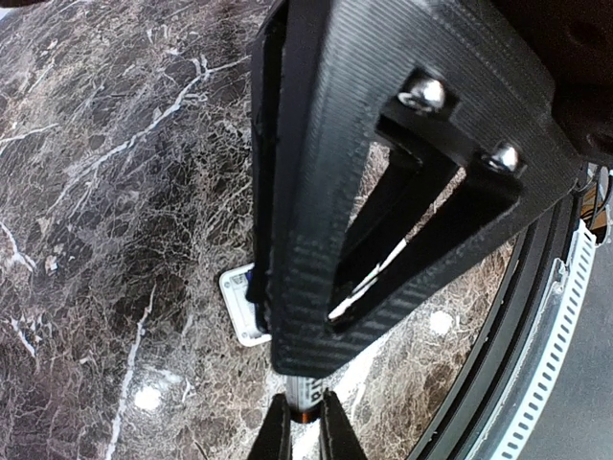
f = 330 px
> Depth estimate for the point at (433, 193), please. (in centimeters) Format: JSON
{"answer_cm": 8.0}
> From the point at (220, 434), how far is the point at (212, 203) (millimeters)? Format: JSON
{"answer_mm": 174}
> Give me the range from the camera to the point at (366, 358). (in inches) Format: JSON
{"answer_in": 9.1}
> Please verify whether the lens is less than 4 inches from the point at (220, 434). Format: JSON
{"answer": false}
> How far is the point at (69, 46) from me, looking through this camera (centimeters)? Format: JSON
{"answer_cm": 26.2}
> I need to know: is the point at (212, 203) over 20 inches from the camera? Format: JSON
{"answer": false}
